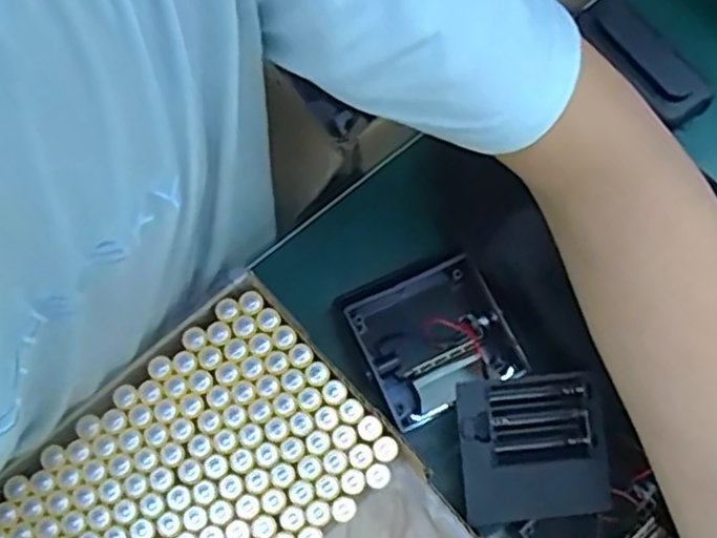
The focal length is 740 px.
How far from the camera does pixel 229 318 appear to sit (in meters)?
0.433

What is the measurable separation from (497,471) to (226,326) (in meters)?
0.174

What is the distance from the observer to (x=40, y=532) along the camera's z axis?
0.403 meters

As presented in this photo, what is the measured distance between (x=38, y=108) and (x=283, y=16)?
108mm

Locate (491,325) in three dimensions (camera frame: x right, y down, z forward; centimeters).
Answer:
(8.3, 3.5, 46.0)

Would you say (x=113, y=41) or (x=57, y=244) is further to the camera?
(x=57, y=244)

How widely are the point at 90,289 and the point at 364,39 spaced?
15.5 cm

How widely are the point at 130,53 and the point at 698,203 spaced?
0.251 meters

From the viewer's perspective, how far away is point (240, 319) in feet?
1.419

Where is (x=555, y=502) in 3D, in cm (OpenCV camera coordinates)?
(11.0, 13.0, 41.2)

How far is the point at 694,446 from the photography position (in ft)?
1.094

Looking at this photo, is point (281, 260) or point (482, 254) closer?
point (482, 254)

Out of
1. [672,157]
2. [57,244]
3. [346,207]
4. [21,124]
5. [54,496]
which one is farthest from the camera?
[346,207]

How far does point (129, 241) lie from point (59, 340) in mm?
52

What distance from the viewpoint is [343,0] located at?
28.1 cm

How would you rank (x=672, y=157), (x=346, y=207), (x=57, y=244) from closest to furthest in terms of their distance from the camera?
1. (x=57, y=244)
2. (x=672, y=157)
3. (x=346, y=207)

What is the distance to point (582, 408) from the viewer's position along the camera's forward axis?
1.375 feet

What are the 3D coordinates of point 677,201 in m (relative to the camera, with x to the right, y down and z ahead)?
(0.144, -0.031, 0.335)

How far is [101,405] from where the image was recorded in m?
0.422

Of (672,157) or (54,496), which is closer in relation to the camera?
(672,157)

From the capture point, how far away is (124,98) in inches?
10.39

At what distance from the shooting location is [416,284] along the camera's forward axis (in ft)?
1.574

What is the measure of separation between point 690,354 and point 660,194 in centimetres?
7.2
